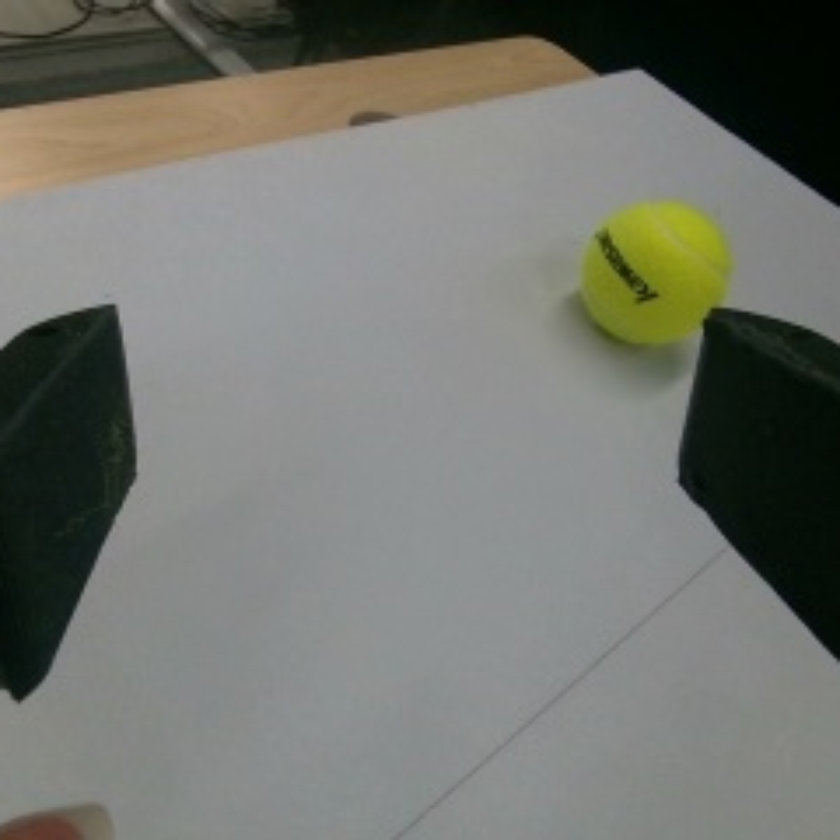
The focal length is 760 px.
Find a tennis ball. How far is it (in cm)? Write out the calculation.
Location: (656, 257)
Edge pixels: (582, 271), (729, 271)
Span in the image = 729 - 582 = 147 px
Physical span ~ 6.3 cm
Depth = focal length * physical span / span in the image = 760 * 6.3 / 147 = 32.6 cm
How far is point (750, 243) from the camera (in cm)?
46.6
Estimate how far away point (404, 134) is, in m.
0.452
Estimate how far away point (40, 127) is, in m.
0.412
